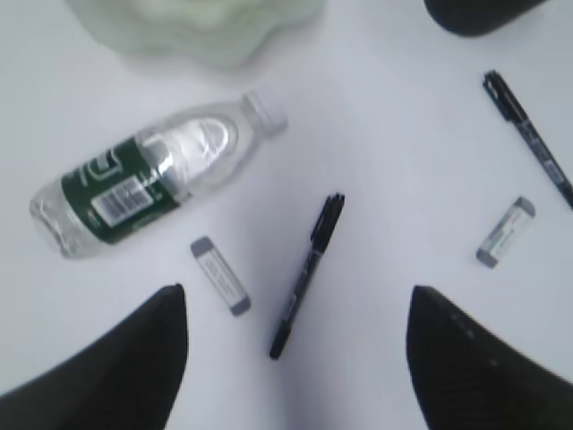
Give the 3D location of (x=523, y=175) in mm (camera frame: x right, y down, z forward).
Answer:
(189, -19, 355)

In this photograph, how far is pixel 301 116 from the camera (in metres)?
0.337

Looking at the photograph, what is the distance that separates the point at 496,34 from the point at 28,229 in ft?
1.259

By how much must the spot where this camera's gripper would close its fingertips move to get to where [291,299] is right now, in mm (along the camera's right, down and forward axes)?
(1, 46, 218)

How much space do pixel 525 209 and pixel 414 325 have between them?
28.1 cm

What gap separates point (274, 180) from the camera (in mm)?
337

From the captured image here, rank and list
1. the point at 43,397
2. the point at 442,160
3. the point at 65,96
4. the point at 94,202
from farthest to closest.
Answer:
the point at 442,160, the point at 65,96, the point at 94,202, the point at 43,397

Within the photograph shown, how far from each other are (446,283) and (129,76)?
0.290 meters

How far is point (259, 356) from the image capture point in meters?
0.343

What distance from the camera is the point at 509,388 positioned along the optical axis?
0.236 feet

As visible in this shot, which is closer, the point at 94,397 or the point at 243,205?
the point at 94,397

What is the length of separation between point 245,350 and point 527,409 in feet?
0.974

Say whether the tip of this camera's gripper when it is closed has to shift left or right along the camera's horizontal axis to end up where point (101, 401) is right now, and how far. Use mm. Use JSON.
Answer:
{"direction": "left", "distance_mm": 32}

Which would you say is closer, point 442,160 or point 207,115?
point 207,115

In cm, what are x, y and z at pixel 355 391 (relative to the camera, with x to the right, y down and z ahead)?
(5.5, 15.3, 35.1)

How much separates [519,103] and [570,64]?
0.175ft

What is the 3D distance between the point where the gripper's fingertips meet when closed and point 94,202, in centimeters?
19.4

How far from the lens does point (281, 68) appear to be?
334mm

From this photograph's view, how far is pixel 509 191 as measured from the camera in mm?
354

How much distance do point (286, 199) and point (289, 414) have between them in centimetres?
16.8

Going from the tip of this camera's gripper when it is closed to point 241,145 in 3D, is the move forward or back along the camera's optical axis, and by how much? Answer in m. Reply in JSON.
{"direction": "forward", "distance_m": 0.184}

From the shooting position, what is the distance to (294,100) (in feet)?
1.101

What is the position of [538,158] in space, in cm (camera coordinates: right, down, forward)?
(19.9, -3.3, 35.2)

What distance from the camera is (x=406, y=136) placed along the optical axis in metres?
0.345

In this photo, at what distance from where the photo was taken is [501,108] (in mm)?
348

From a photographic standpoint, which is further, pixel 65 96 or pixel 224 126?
pixel 65 96

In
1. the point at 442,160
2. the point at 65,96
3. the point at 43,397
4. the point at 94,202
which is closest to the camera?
the point at 43,397
